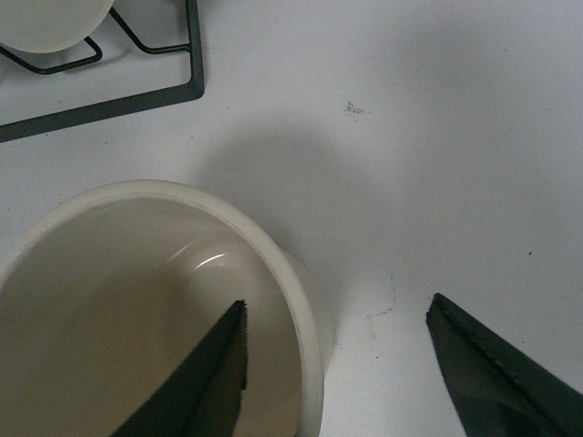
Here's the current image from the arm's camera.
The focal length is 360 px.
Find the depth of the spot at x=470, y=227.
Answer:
162 mm.
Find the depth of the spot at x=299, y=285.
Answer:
84 mm.
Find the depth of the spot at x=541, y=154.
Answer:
163 mm.
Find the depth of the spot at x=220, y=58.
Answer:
199 mm.
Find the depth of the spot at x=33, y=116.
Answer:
209 mm.
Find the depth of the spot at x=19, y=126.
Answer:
204 mm.
